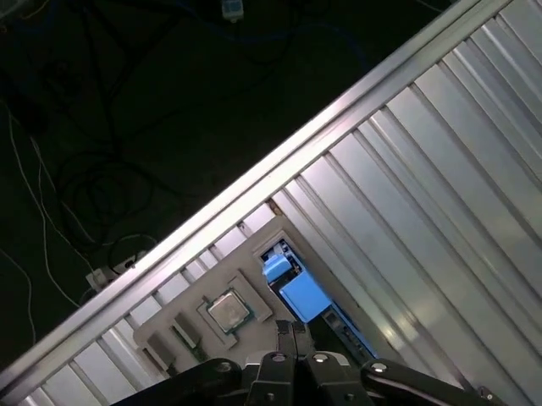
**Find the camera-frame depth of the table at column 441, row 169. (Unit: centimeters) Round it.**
Estimated at 36 cm.

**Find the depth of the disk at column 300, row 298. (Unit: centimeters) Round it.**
Estimated at 20 cm.

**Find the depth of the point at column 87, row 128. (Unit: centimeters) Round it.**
Estimated at 119 cm.

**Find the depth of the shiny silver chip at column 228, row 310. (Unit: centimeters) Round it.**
Estimated at 34 cm.

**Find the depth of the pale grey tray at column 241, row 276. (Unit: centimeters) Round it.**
Estimated at 34 cm.

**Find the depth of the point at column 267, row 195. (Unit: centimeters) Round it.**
Estimated at 36 cm.

